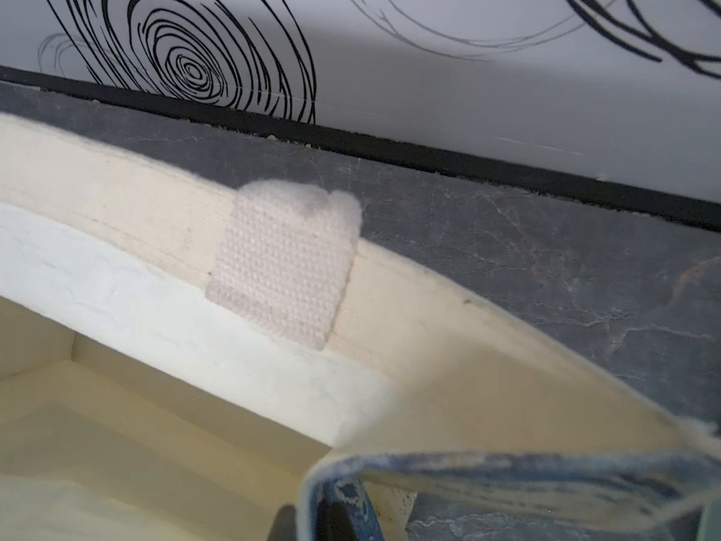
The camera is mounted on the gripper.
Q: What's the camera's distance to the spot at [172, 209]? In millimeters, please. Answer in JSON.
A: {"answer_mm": 105}
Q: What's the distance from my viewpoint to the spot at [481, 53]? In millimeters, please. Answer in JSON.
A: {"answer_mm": 333}
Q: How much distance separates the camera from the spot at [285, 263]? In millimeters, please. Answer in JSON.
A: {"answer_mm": 99}
